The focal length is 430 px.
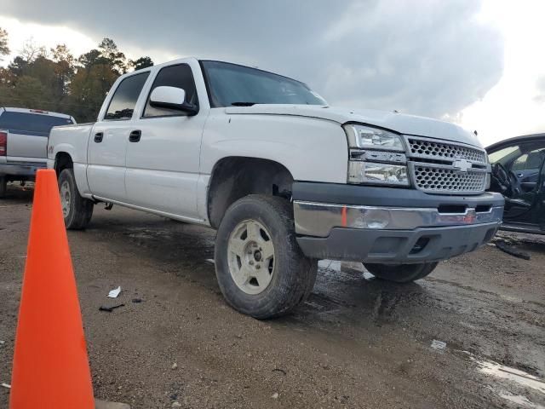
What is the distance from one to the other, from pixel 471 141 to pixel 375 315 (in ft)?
5.13

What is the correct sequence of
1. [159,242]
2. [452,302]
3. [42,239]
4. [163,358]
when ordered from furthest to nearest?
[159,242] → [452,302] → [163,358] → [42,239]

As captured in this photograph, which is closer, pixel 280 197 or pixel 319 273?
pixel 280 197

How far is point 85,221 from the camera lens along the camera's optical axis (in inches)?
238

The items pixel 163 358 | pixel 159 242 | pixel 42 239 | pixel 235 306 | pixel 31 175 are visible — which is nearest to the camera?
pixel 42 239

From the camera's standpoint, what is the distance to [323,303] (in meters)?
3.70

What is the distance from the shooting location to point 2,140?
875 cm

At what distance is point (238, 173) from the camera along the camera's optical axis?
360 cm

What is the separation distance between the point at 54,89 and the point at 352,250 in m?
58.1

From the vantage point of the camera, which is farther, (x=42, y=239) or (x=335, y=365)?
(x=335, y=365)

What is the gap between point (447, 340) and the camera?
10.2 feet

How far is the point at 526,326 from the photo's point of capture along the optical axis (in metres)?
3.53

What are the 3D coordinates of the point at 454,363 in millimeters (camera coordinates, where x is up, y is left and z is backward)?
(-1011, -1158, -2736)

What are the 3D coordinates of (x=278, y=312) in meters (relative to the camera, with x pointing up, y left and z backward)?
(-0.75, -0.04, -2.98)

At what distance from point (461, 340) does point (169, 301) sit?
7.36ft

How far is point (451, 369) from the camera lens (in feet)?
8.68

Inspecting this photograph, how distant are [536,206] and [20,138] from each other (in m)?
9.64

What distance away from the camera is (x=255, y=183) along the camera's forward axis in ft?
12.2

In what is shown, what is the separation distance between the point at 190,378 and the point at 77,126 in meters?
4.50

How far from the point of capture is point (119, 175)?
15.0 feet

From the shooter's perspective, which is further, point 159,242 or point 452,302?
point 159,242

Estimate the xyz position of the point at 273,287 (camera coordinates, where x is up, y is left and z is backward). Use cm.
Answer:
(-57, -1, -293)

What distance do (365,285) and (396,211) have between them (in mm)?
1939
